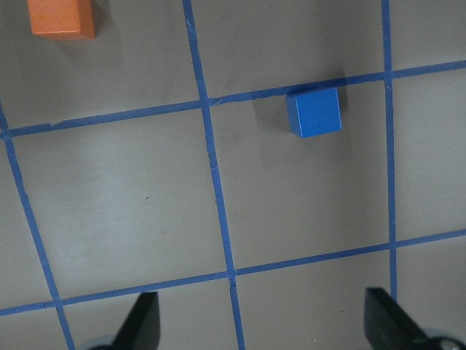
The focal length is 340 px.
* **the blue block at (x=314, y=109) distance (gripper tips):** 27.0 cm
